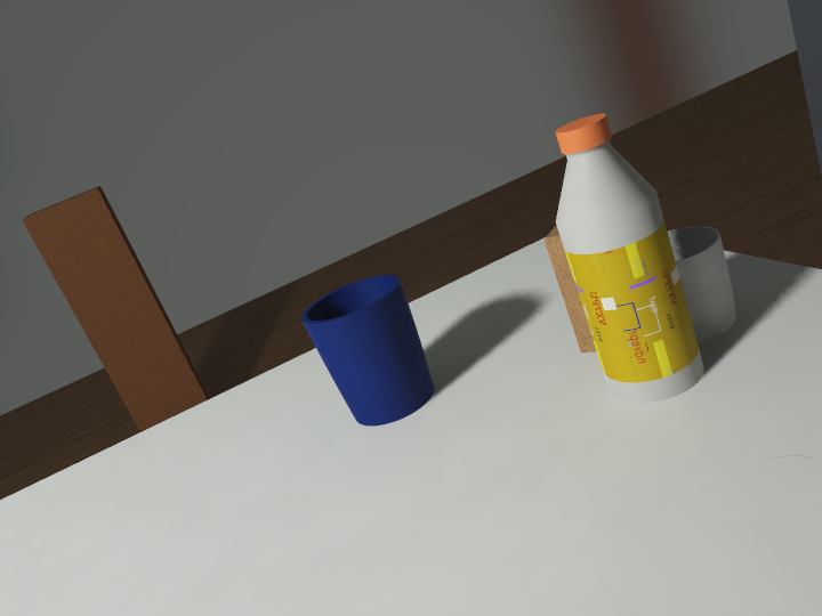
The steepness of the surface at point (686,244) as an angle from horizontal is 89 degrees.
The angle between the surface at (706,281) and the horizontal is 89 degrees.
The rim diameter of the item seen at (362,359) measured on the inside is 71 millimetres.
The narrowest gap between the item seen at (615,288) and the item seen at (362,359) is 136 millimetres.
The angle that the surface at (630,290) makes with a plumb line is 0 degrees.
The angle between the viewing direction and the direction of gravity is 72 degrees.
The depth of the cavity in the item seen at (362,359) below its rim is 89 millimetres.
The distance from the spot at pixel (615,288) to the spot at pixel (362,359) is 194 millimetres.
